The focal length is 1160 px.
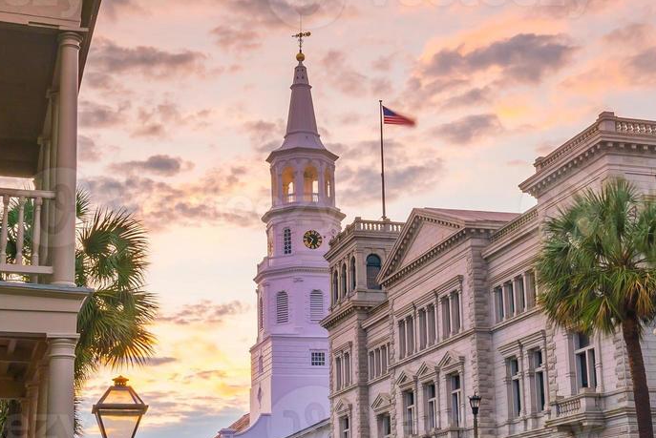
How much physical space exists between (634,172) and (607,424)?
9.27m

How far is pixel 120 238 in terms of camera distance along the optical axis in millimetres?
25451

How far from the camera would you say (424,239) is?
193 feet

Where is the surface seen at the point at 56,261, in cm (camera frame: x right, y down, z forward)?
(-274, 44, 1189)

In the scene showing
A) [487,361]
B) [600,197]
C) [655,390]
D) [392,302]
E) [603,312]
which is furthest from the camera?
[392,302]

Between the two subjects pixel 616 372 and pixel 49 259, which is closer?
pixel 49 259

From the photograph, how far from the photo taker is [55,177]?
1210 cm

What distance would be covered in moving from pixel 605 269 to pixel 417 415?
3104 centimetres

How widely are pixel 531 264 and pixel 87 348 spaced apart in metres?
25.8

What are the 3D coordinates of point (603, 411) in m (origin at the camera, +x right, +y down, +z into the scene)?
(10.00, 6.99, 41.64)

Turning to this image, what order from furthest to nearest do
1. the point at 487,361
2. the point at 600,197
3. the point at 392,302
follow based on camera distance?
the point at 392,302, the point at 487,361, the point at 600,197

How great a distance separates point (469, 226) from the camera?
173 feet

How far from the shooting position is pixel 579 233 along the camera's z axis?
29.4 meters

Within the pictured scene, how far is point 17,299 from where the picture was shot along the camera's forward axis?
11.6 metres

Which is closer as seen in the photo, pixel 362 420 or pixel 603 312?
pixel 603 312

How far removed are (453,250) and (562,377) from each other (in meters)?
11.3

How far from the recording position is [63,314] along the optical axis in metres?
11.7

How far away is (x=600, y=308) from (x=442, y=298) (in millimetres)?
28309

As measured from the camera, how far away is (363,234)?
2786 inches

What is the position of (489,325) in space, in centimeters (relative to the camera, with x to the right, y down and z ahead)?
(729, 483, 5216)

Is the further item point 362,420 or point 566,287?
point 362,420

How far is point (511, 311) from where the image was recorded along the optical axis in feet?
165

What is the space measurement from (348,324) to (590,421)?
29594 mm
